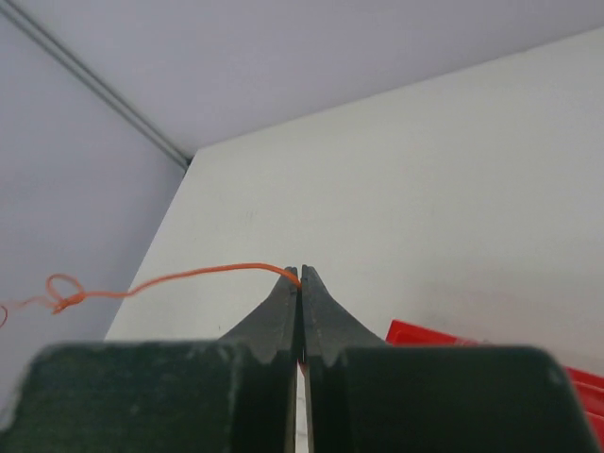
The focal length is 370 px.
Which one's nearer, the knot at (64,294) or the red tray at (425,335)?
the red tray
At what distance from the camera does pixel (492,258) appear?
38.3 centimeters
Relative to pixel (568,97), how far back does pixel (139,176) sit?
40.6 centimeters
Kindly provide the distance between the red tray at (425,335) and the knot at (64,294).
68.7 centimeters
Find the distance between pixel (59,386) and the camera.
3.1 centimeters
Distance, pixel (110,335) to pixel (156,108)?
48.6 centimeters
